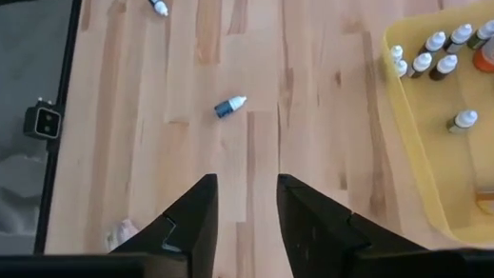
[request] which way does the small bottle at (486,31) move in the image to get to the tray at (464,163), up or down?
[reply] Down.
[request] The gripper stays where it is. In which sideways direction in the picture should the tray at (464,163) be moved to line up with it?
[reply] Left.
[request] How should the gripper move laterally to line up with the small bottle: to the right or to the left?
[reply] Right.
